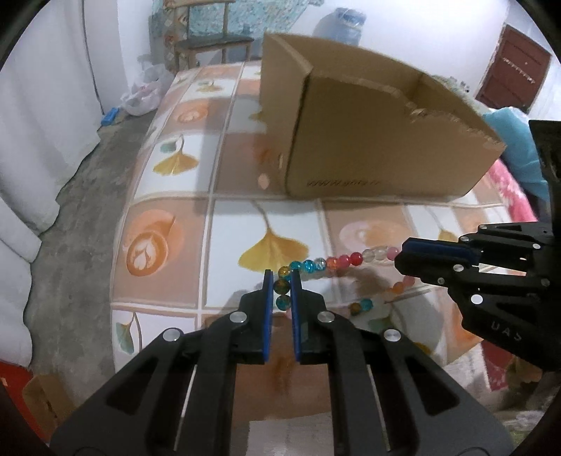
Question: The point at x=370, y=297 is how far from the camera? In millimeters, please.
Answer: The camera is 151 millimeters from the point at x=370, y=297.

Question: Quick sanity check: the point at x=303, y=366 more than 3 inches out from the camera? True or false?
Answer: True

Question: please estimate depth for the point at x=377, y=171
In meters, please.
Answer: The camera is 0.174 meters from the point at x=377, y=171.

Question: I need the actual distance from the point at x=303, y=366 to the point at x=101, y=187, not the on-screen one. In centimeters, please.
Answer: I get 105.5 centimeters.

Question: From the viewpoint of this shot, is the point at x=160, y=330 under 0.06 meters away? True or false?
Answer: False

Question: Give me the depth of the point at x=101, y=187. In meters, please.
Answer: Maybe 0.708 meters.

